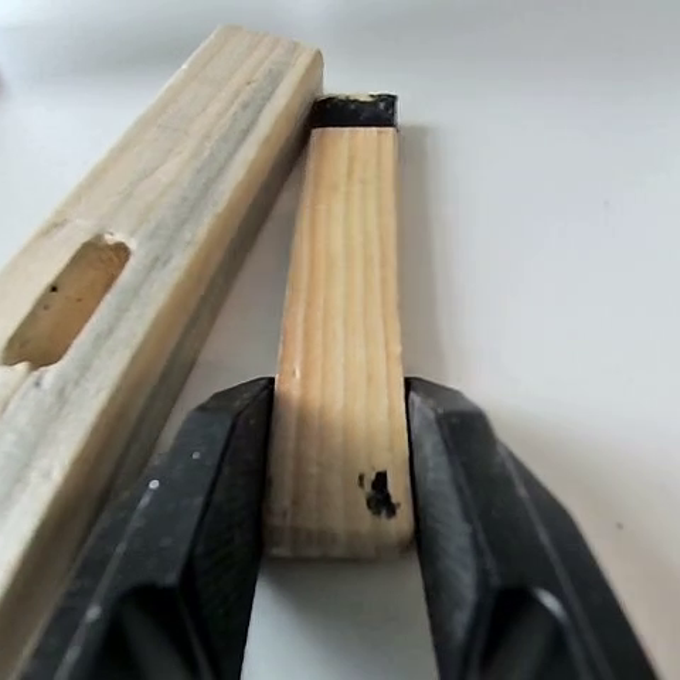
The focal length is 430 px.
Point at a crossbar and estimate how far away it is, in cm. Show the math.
Location: (343, 284)
Opposite edges: (282, 326), (400, 326)
Size in pixels = 400 - 282 = 118 px
Physical size: about 2.7 cm
Distance from the camera = focal length * physical size / size in pixels = 430 * 2.7 / 118 = 9.8 cm
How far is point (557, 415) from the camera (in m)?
0.093
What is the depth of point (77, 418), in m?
0.074
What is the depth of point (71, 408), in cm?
7.5
